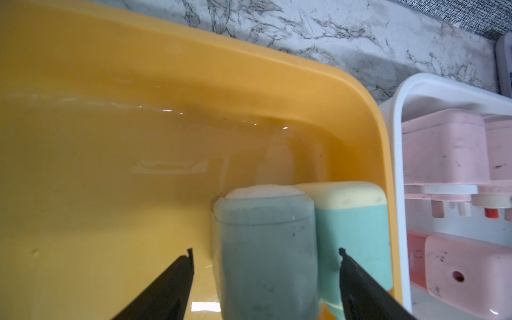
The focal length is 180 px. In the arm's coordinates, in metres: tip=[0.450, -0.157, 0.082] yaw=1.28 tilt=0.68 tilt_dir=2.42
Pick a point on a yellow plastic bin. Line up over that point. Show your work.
Yellow plastic bin: pixel (152, 114)
Where the gripper would land: (261, 264)
Offset right in the image ≈ -0.073 m
Offset up in the image ≈ 0.094 m
Image right, in the arm's axes = (cos(yaw), sin(yaw)) = (cos(1.28), sin(1.28)) = (0.287, 0.958)
Image up, in the arm's axes = (-sin(yaw), cos(yaw)) = (-0.958, 0.287)
Move = offset right * image right + offset up * image up = -0.073 * (0.287, 0.958) + 0.094 * (-0.958, 0.287) = (-0.111, -0.043) m
New position = tip + move = (0.450, -0.157) + (-0.111, -0.043) = (0.339, -0.200) m
Distance to move = sqrt((-0.111)^2 + (-0.043)^2) = 0.119 m
Lined up already (within 0.02 m)? 0.119 >= 0.02, so no
